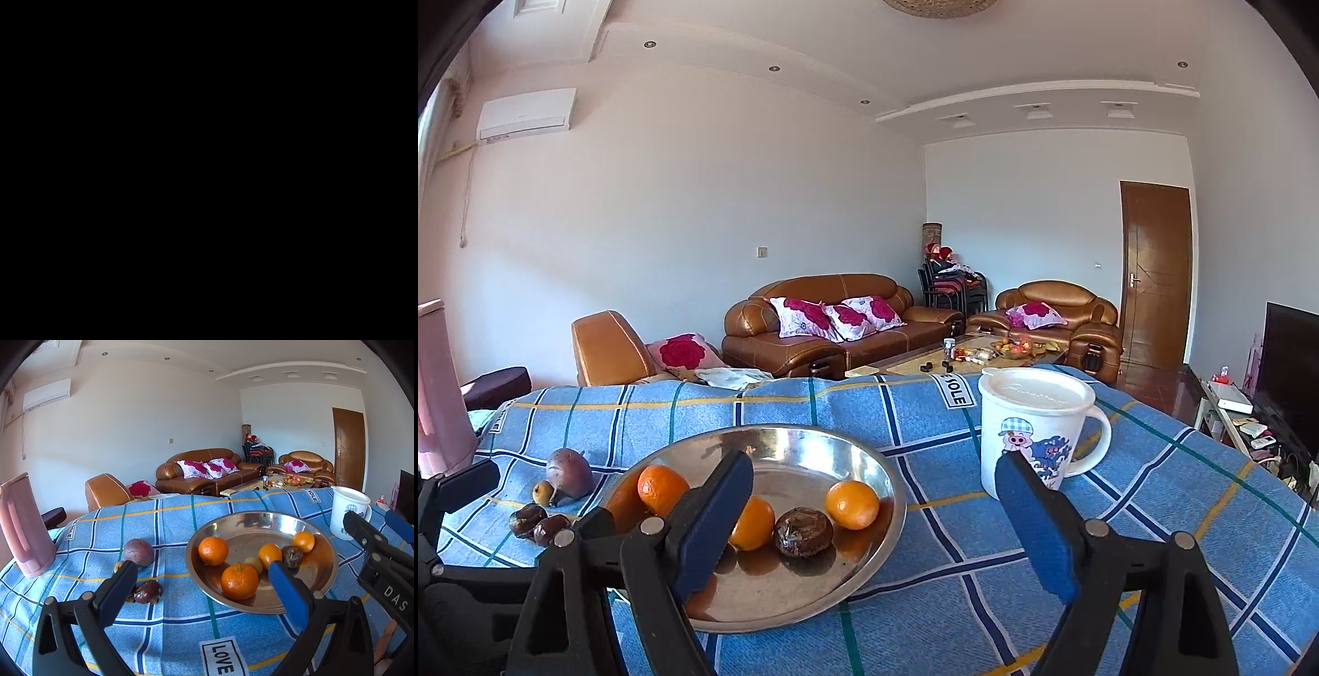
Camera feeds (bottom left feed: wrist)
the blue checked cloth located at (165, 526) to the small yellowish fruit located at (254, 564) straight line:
18.8 cm.
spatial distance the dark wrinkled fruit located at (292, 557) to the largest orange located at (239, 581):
9.9 cm.
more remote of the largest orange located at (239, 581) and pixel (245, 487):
Pixel (245, 487).
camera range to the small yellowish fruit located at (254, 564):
19.8 cm.
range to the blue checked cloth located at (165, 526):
31.3 cm.
